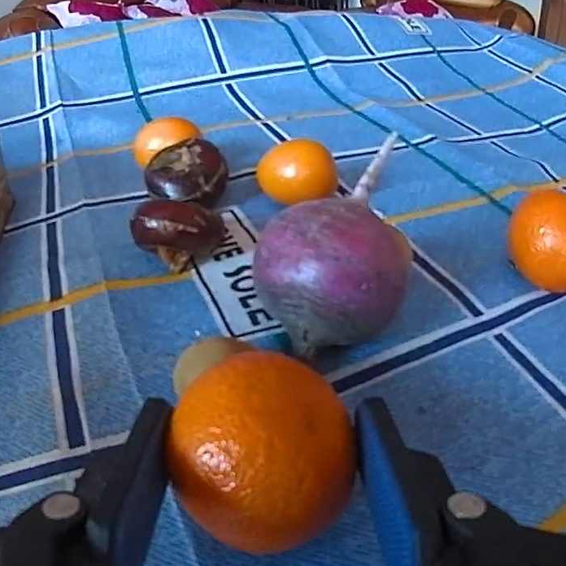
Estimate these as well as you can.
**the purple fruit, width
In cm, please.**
5.1

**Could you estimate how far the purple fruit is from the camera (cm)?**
14.6

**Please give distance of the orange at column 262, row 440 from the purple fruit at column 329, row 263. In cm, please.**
6.5

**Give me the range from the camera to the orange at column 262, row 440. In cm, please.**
9.6

